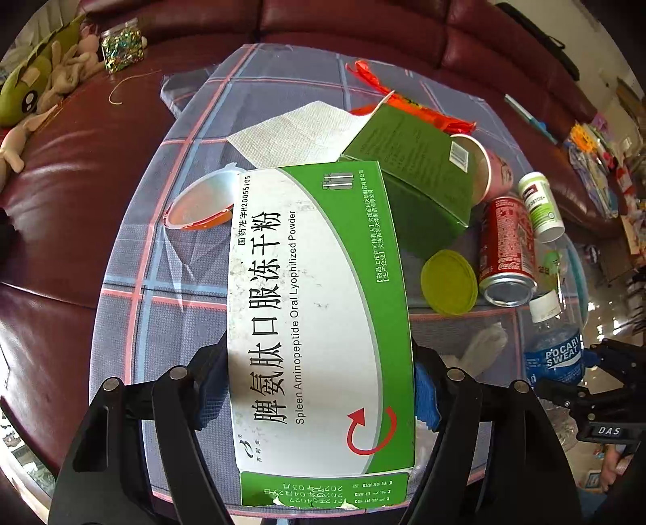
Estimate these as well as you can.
**In terms of depth, which comes first from the camera: the paper napkin at pixel x=299, y=133 or the spot at x=246, y=348? Tell me briefly.**
The spot at x=246, y=348 is nearer.

**Quick check: how far is the small tub at pixel x=202, y=202 from the flat medicine box at pixel x=319, y=319? (Unit: cm) Tell me briefly.**
Straight line: 13.8 cm.

**What distance separates the spot at x=303, y=220 from the camera? (Unit: cm) Tell me briefly.**
10.9 cm or so.

**Which of the flat medicine box at pixel x=319, y=319 and the spot at x=415, y=87 is the camera farther from? Tell me briefly.**
The spot at x=415, y=87.

**need distance the spot at x=282, y=99 to the paper napkin at pixel x=299, y=133
(Unit: cm) Tell me briefly.**
Around 8.0 cm, point to point.

**What's the camera's distance to the small tub at pixel x=202, y=202? (Unit: cm) Tell me briefly.**
About 17.4 cm from the camera.

**From this vantage point, how far off is the spot at x=300, y=279? (Unit: cm) Tell me briefly.**
The spot at x=300, y=279 sits about 10.0 cm away.

**Distance of the spot at x=255, y=236 from the lens? (Unit: cm) Tell me briefly.**
Somewhere near 10.9 cm.

